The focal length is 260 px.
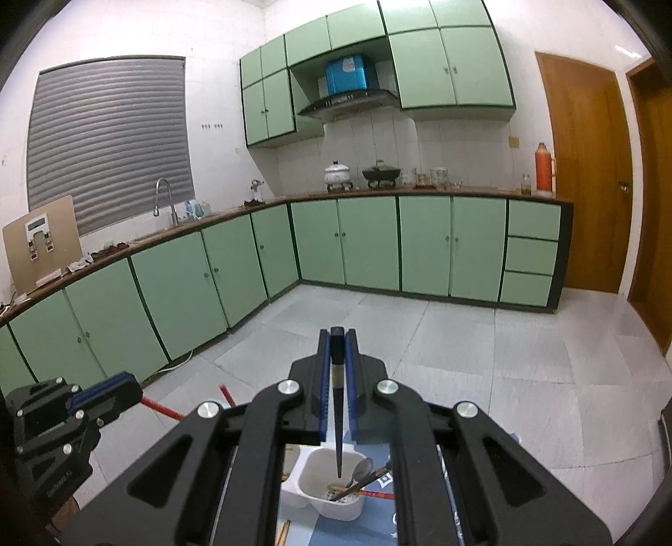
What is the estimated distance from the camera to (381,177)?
185.6cm

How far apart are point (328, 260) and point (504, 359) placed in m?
1.510

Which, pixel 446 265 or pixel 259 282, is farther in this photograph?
pixel 259 282

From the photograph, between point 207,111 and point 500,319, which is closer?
point 500,319

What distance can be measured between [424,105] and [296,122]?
108.6 centimetres

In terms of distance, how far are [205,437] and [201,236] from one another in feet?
5.244

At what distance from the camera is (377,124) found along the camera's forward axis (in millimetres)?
1970

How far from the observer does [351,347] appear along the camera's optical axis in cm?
10.5

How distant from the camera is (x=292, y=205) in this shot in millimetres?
2095

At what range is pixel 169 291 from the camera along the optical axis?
1.269m

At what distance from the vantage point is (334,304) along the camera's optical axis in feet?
6.379

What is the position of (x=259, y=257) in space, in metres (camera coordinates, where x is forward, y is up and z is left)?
(1.892, 0.133, 0.585)

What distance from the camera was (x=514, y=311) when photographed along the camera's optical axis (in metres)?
1.460

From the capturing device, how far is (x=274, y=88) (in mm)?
1816

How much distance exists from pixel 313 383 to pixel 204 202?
2.260 m

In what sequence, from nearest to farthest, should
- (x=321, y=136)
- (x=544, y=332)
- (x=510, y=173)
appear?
(x=544, y=332)
(x=510, y=173)
(x=321, y=136)

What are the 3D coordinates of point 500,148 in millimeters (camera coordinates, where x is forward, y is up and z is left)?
(1542, 986, -1277)
